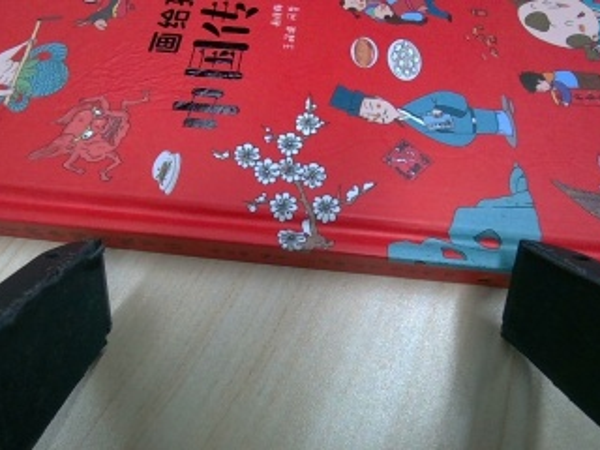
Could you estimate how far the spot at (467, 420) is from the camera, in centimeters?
~9.1 cm.
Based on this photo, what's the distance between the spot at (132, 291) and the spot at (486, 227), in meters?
~0.087 m.
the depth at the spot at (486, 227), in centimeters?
~10.1 cm.
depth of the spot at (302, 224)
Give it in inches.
~3.9 in.
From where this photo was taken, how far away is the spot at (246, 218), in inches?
~3.9 in.
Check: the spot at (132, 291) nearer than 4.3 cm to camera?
No.
